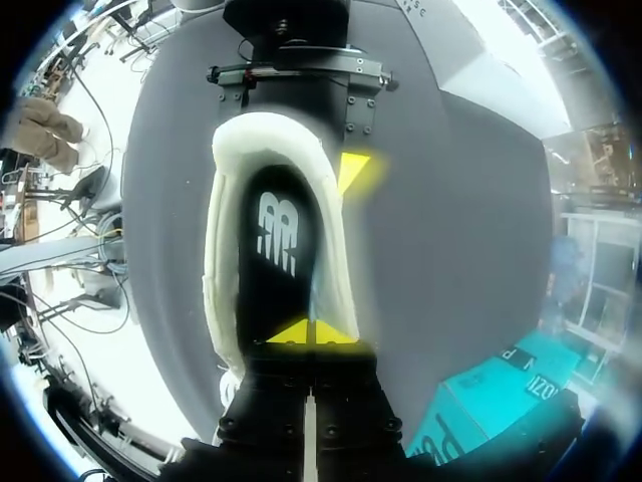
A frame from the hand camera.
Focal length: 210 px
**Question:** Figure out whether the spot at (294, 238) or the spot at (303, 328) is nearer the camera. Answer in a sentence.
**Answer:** I'd say the spot at (303, 328).

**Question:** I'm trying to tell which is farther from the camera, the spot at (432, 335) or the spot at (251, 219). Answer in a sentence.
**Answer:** The spot at (432, 335) is farther.

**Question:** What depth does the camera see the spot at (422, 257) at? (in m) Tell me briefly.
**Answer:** Somewhere near 0.194 m.

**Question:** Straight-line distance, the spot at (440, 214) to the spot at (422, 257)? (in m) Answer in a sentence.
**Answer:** My estimate is 0.050 m.

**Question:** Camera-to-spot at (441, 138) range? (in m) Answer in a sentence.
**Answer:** That's 0.182 m.

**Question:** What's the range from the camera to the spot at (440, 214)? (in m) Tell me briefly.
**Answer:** Close to 0.191 m.

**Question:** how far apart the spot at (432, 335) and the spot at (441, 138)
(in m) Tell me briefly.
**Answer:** Estimated: 0.228 m.

